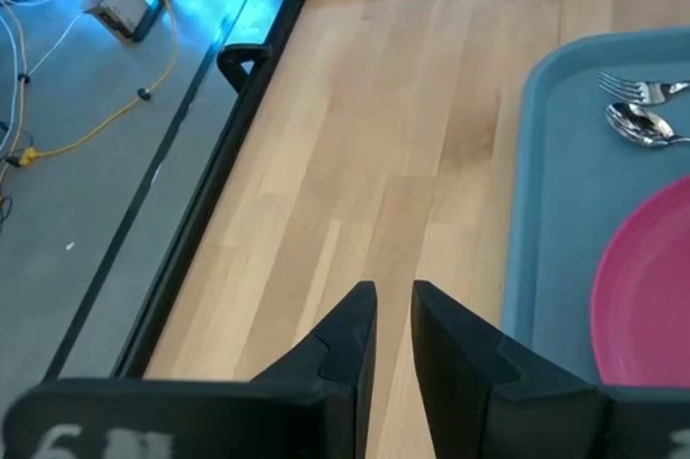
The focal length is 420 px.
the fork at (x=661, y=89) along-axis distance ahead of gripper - 11.3 in
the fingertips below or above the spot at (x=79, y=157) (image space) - below
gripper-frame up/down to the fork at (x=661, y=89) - 1.8 in up
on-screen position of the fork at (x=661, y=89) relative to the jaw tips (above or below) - above
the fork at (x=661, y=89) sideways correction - 10.1 in right
